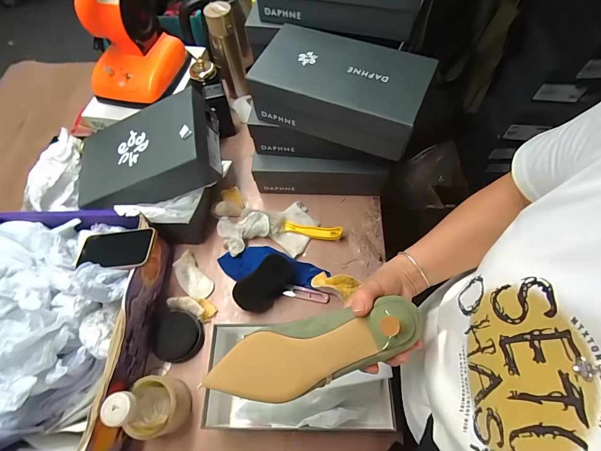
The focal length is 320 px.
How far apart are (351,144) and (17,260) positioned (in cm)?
61.8

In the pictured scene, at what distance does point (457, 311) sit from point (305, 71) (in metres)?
0.454

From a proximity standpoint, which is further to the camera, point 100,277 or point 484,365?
point 100,277

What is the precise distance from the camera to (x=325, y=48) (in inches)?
22.92

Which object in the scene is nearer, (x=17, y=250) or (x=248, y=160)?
(x=17, y=250)

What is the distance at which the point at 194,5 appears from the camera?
0.825m

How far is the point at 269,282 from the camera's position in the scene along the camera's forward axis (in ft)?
2.128

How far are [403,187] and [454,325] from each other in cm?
83.4

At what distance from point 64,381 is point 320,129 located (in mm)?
597

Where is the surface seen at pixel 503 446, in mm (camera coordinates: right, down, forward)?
(149, 162, 237)

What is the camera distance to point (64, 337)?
51.5 cm

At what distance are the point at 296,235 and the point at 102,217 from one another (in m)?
0.383

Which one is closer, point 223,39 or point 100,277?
point 100,277

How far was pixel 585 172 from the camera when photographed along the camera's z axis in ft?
0.769

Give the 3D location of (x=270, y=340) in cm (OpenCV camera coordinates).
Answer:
(-3.2, 12.5, 34.9)

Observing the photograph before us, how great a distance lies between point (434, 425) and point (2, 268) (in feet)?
2.267

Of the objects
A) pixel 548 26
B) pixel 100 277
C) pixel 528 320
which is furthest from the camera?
pixel 548 26

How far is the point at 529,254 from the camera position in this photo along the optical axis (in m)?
0.253

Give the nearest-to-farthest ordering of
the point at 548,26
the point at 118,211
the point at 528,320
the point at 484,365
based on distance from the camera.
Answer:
the point at 528,320 → the point at 484,365 → the point at 118,211 → the point at 548,26

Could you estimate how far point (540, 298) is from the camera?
234 mm

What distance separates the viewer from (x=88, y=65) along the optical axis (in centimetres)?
100.3

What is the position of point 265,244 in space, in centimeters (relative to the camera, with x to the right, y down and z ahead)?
(-7.8, 4.4, 73.3)

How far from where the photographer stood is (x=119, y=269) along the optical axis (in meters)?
0.550
